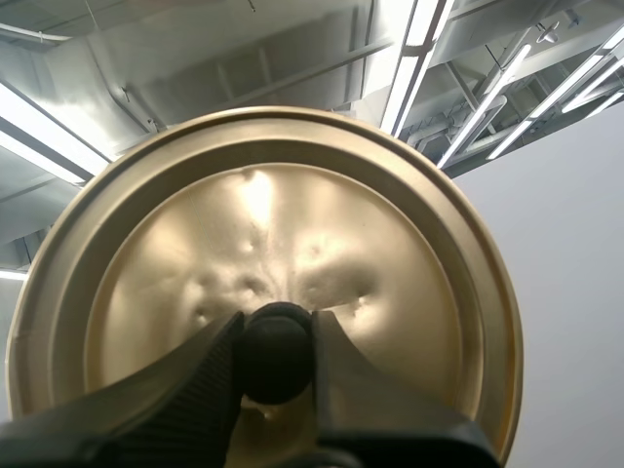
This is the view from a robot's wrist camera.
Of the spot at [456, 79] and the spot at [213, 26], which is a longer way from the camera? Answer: the spot at [456, 79]
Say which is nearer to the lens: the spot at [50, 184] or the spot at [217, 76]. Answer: the spot at [217, 76]
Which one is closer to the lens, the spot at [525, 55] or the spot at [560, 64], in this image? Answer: the spot at [525, 55]
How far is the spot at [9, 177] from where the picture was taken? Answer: 2.41 m
